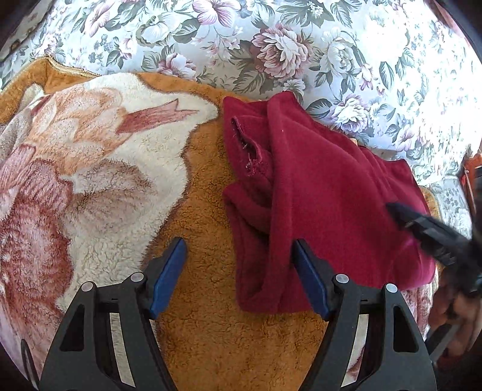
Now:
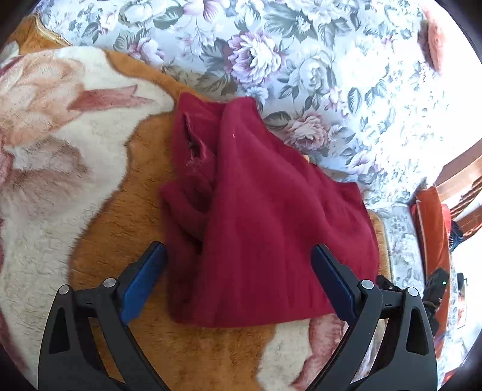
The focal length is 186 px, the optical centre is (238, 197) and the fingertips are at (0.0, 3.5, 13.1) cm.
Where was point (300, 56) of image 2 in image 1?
[324, 41]
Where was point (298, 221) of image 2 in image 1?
[356, 203]
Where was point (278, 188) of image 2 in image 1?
[333, 173]
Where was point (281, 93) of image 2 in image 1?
[317, 81]
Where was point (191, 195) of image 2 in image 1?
[253, 193]
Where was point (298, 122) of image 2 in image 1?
[339, 106]
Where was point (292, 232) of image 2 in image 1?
[352, 215]
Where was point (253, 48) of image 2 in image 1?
[277, 43]
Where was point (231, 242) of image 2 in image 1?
[297, 229]
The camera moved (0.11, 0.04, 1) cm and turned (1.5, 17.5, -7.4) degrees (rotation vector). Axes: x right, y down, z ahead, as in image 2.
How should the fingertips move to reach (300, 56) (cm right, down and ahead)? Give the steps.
In image 1: (324, 41)
Lens distortion: too large to triangulate
Depth by eye ≈ 20.0 cm
Right of the camera ≈ 8.9 cm
Down from the camera ≈ -20.3 cm
Offset = (right, down, depth) − fingertips = (8.9, -20.3, 20.0) − (0.0, 3.5, 13.1) = (8.9, -23.8, 6.9) cm
Would the fingertips close on that exact spot? no
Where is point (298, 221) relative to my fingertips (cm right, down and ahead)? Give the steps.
In image 1: (356, 203)
Lens distortion: too large to triangulate
Depth by eye ≈ 15.4 cm
Right of the camera ≈ 5.1 cm
Down from the camera ≈ 2.1 cm
Offset = (right, down, depth) − fingertips = (5.1, 2.1, 15.4) − (0.0, 3.5, 13.1) = (5.1, -1.4, 2.3) cm
Would the fingertips close on that exact spot? no
